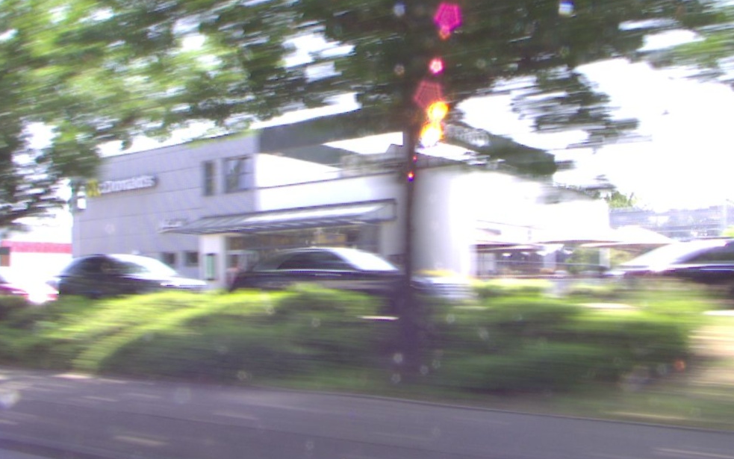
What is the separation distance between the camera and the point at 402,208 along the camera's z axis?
9.34 m

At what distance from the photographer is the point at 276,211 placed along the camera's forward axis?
33.6 metres

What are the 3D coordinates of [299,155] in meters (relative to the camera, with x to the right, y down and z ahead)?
(-3.33, -3.47, 36.77)

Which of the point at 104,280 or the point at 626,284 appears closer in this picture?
the point at 626,284

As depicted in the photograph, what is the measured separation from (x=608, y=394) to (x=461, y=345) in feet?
9.75

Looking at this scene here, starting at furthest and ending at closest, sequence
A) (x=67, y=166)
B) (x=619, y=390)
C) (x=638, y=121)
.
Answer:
(x=67, y=166), (x=638, y=121), (x=619, y=390)

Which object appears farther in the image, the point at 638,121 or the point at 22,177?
the point at 22,177

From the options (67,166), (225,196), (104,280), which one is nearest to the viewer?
(67,166)

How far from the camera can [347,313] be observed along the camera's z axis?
12.4 meters

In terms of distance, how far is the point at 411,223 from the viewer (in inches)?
366

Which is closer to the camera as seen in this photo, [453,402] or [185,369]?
[453,402]

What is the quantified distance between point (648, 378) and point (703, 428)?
107 inches

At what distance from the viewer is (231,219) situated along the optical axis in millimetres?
33583

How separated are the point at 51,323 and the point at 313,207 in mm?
19091

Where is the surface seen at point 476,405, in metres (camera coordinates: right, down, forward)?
(1.23, 1.90, 8.08)

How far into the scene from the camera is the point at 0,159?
15.9m

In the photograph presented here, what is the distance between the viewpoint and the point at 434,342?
9437 mm

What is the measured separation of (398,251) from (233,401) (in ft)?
8.90

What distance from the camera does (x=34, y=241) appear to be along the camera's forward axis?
6859 cm

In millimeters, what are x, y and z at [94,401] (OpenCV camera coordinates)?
(-3379, 2057, 9004)

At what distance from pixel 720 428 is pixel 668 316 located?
13.0 feet

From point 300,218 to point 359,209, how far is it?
2588 mm

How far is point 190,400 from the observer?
8.73 m
